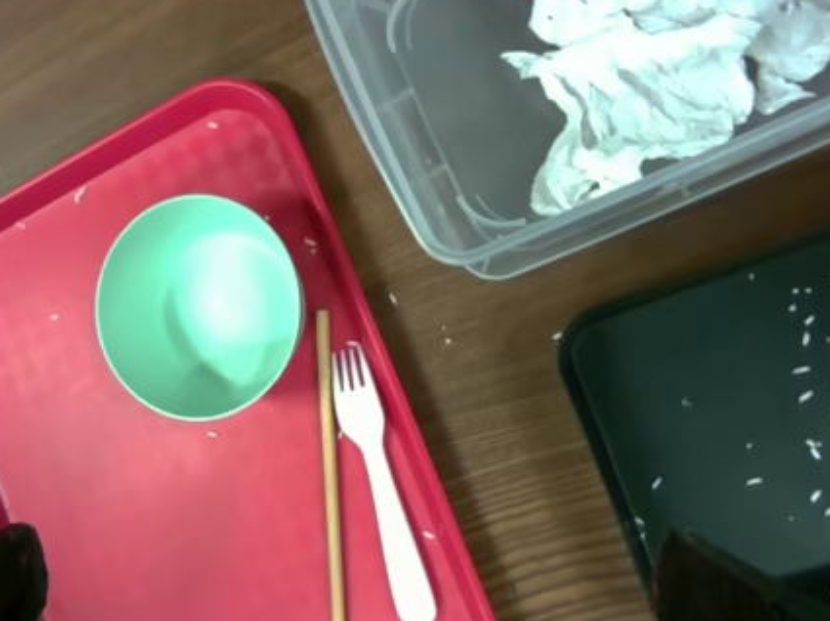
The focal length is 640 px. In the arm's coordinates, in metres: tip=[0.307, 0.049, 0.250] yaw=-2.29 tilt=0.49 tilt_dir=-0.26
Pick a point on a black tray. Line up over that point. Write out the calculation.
Black tray: pixel (704, 424)
Spot straight below the gripper: (459, 392)
Offset right in the image ~ 0.122 m
Offset up in the image ~ -0.012 m
Image right, in the arm's axes = (cos(yaw), sin(yaw)) = (cos(-2.29), sin(-2.29)) = (-0.659, -0.752)
Image up, in the arm's axes = (-sin(yaw), cos(yaw)) = (0.752, -0.659)
Move = offset right * image right + offset up * image up = 0.122 * (-0.659, -0.752) + (-0.012) * (0.752, -0.659) = (-0.089, -0.084) m
Goal = tip + move = (0.307, 0.049) + (-0.089, -0.084) = (0.218, -0.035) m
Length of the move = sqrt((-0.089)**2 + (-0.084)**2) = 0.122 m
Already lined up (within 0.02 m)? 0.122 >= 0.02, so no
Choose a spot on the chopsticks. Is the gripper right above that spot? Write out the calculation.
Chopsticks: pixel (329, 502)
Spot straight below the gripper: (459, 392)
Offset right in the image ~ -0.073 m
Offset up in the image ~ -0.065 m
Image right, in the arm's axes = (cos(yaw), sin(yaw)) = (cos(-2.29), sin(-2.29)) = (-0.659, -0.752)
Image up, in the arm's axes = (-sin(yaw), cos(yaw)) = (0.752, -0.659)
Move = offset right * image right + offset up * image up = -0.073 * (-0.659, -0.752) + (-0.065) * (0.752, -0.659) = (-0.001, 0.098) m
Goal = tip + move = (0.307, 0.049) + (-0.001, 0.098) = (0.306, 0.147) m
Length of the move = sqrt((-0.001)**2 + 0.098**2) = 0.098 m
Lined up (within 0.02 m)? 0.098 >= 0.02, so no
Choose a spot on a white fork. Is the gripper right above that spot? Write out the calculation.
White fork: pixel (385, 502)
Spot straight below the gripper: (459, 392)
Offset right in the image ~ -0.040 m
Offset up in the image ~ -0.063 m
Image right, in the arm's axes = (cos(yaw), sin(yaw)) = (cos(-2.29), sin(-2.29)) = (-0.659, -0.752)
Image up, in the arm's axes = (-sin(yaw), cos(yaw)) = (0.752, -0.659)
Move = offset right * image right + offset up * image up = -0.040 * (-0.659, -0.752) + (-0.063) * (0.752, -0.659) = (-0.021, 0.072) m
Goal = tip + move = (0.307, 0.049) + (-0.021, 0.072) = (0.286, 0.121) m
Length of the move = sqrt((-0.021)**2 + 0.072**2) = 0.075 m
Lined up (within 0.02 m)? 0.075 >= 0.02, so no
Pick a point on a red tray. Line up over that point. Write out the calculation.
Red tray: pixel (98, 541)
Spot straight below the gripper: (459, 392)
Offset right in the image ~ -0.229 m
Offset up in the image ~ -0.105 m
Image right, in the arm's axes = (cos(yaw), sin(yaw)) = (cos(-2.29), sin(-2.29)) = (-0.659, -0.752)
Image up, in the arm's axes = (-sin(yaw), cos(yaw)) = (0.752, -0.659)
Move = offset right * image right + offset up * image up = -0.229 * (-0.659, -0.752) + (-0.105) * (0.752, -0.659) = (0.072, 0.241) m
Goal = tip + move = (0.307, 0.049) + (0.072, 0.241) = (0.379, 0.290) m
Length of the move = sqrt(0.072**2 + 0.241**2) = 0.252 m
Already lined up (within 0.02 m)? 0.252 >= 0.02, so no
